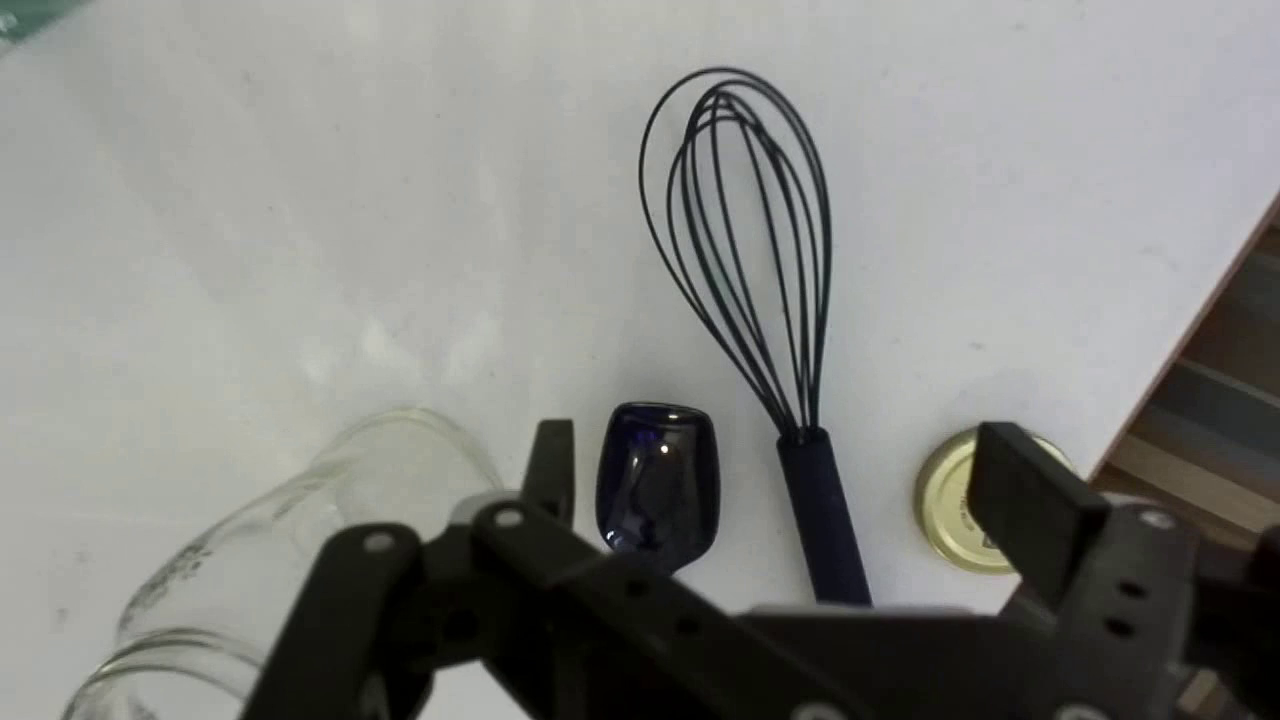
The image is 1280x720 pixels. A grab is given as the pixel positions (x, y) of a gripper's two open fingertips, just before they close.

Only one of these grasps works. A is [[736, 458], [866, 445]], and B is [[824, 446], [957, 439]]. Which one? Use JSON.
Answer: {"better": "A", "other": "finger_hits_object"}

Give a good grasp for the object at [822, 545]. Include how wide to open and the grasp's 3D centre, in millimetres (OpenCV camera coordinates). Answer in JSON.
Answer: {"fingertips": [[746, 436], [846, 415]], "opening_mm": 43, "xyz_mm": [67, 27, 314]}

